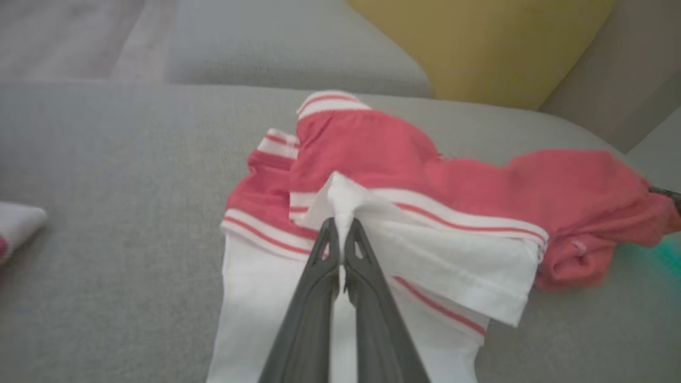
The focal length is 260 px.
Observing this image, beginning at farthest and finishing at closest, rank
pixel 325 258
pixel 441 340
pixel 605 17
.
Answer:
pixel 605 17 → pixel 441 340 → pixel 325 258

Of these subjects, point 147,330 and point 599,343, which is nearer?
point 147,330

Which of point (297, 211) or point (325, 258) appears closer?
point (325, 258)

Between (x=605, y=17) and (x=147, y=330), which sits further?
(x=605, y=17)

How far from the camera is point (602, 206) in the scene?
0.173m

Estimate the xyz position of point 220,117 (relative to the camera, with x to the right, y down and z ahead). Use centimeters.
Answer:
(-11.2, -8.0, 24.0)

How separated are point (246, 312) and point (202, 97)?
236 millimetres

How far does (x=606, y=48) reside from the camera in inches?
22.70

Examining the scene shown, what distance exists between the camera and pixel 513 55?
1.774ft

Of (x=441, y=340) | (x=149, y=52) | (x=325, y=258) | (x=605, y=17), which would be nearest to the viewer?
(x=325, y=258)

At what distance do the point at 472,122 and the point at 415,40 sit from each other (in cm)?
47.6

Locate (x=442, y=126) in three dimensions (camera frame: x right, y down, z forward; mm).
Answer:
(130, -99, 331)

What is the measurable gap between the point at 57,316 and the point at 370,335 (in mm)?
147

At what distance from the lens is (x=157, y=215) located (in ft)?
0.509

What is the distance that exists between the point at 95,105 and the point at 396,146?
262mm

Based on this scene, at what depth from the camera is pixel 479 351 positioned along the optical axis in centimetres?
14.8

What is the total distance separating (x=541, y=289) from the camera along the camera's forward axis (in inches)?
7.34

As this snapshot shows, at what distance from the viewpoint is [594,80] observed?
60.8cm

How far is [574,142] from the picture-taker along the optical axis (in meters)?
0.425

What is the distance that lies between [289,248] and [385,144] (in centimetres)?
8.9

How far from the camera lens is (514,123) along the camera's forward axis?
409mm

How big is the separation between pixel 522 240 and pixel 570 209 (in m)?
0.065

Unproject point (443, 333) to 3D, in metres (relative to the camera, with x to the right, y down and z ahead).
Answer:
(0.055, 0.070, 0.138)
